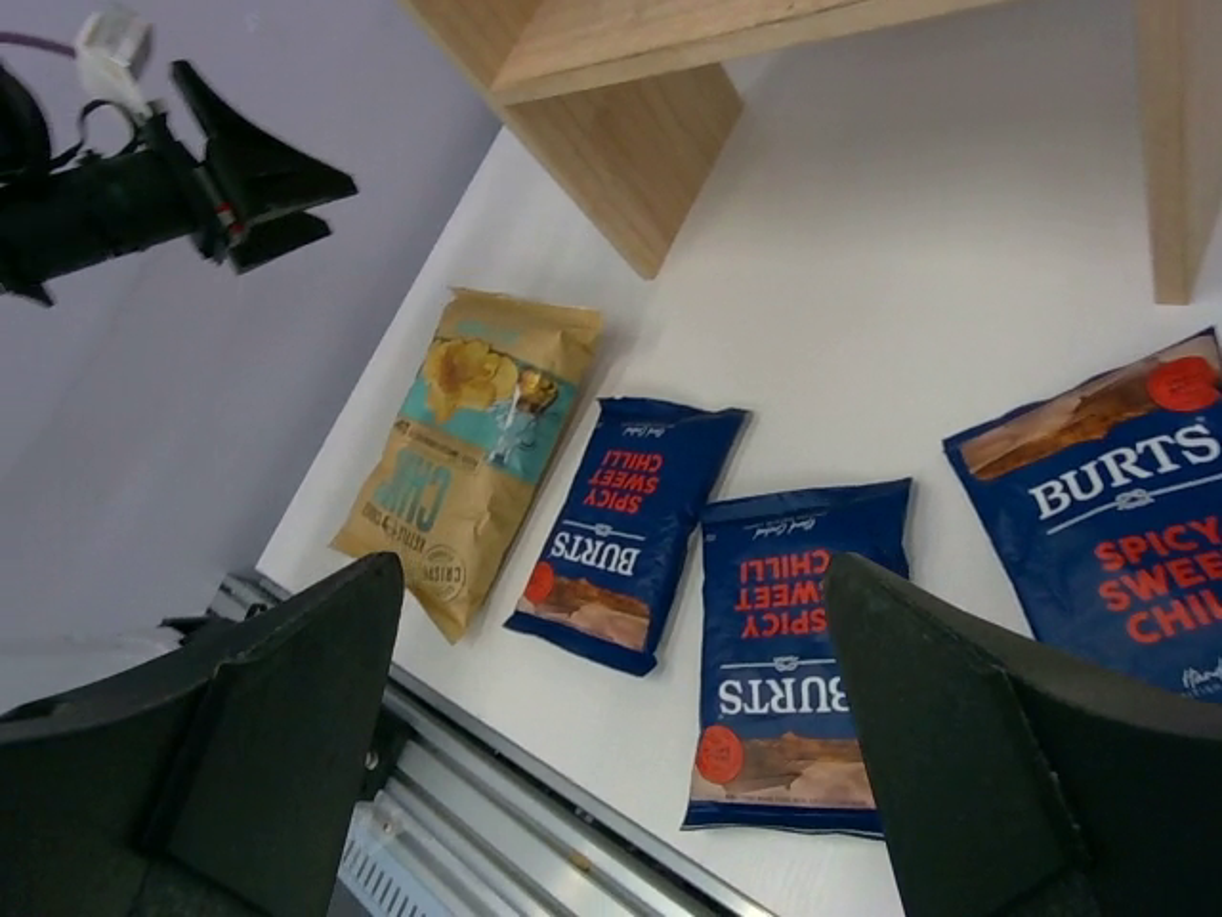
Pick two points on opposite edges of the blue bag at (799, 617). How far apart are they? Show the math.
Real span ≈ 18.7 cm
Edges: (788, 828), (807, 490)
Span in pixels = sqrt((807 - 788)^2 + (828 - 490)^2) = 339 px
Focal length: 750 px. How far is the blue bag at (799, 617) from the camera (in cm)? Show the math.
Distance from the camera = focal length * real span / span in pixels = 750 * 18.7 / 339 = 41.4 cm
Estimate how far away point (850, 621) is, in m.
0.132
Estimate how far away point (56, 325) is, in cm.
70.0
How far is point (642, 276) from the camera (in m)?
0.657
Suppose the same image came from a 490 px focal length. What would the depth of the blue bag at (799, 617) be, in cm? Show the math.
Distance from the camera = focal length * real span / span in pixels = 490 * 18.7 / 339 = 27.0 cm
